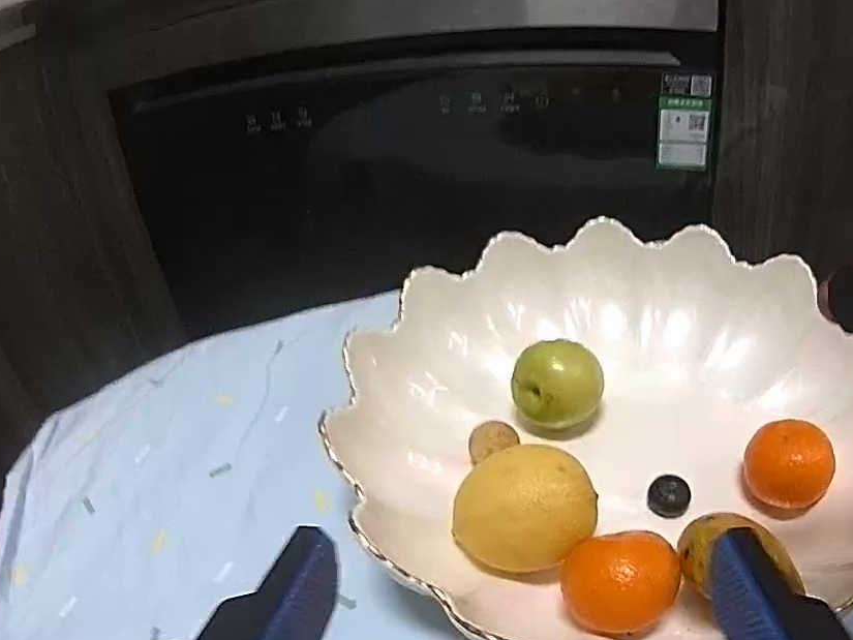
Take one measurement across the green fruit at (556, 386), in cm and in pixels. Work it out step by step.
Actual span: about 4.8 cm
Edges: (511, 386), (604, 386)
Span in the image = 604 - 511 = 93 px
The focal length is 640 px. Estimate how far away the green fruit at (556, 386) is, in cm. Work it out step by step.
Depth = focal length * actual span / span in the image = 640 * 4.8 / 93 = 33.0 cm
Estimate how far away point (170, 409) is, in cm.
37.3
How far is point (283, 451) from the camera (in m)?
0.35
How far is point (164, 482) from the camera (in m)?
0.33
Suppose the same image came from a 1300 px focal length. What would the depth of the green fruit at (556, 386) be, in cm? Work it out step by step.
Depth = focal length * actual span / span in the image = 1300 * 4.8 / 93 = 67.1 cm
